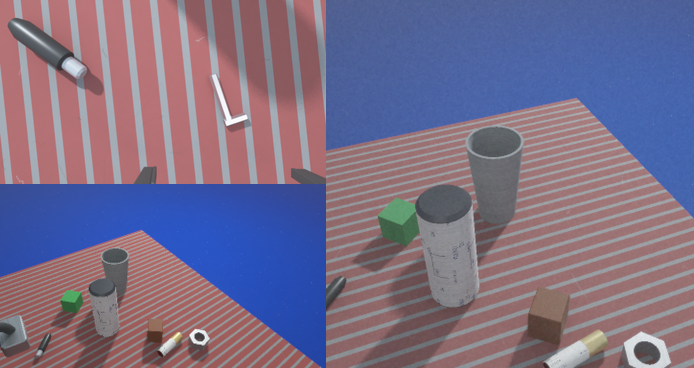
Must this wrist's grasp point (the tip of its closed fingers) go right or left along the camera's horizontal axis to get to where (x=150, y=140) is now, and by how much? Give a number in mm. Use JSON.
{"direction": "left", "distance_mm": 44}

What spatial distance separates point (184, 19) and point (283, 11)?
0.223 feet

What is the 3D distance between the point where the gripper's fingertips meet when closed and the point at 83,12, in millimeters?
137

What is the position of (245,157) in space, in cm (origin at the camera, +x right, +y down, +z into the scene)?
(5.7, 4.5, 13.1)

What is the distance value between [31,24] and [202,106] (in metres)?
0.123

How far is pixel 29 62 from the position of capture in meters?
0.131

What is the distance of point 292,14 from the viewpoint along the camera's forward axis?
0.430 ft

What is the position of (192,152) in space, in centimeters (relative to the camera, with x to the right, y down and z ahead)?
(2.0, 4.2, 13.1)

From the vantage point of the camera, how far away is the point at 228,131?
13.1 centimetres

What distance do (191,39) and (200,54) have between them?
0.012m

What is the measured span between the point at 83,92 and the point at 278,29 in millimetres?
141

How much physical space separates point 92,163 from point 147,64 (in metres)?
0.078

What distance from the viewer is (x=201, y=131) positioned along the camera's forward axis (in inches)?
5.16

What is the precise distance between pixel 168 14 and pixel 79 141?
0.351ft

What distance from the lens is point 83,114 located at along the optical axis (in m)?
0.131

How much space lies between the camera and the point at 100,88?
13.1 centimetres

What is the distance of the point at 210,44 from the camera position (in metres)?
0.131

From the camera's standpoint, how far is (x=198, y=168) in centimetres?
13.1

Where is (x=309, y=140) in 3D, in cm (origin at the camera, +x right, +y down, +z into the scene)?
(10.1, 3.4, 13.1)

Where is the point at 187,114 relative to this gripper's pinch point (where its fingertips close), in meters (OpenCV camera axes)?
(-0.019, -0.031, 0.019)

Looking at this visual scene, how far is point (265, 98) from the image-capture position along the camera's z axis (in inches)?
5.16
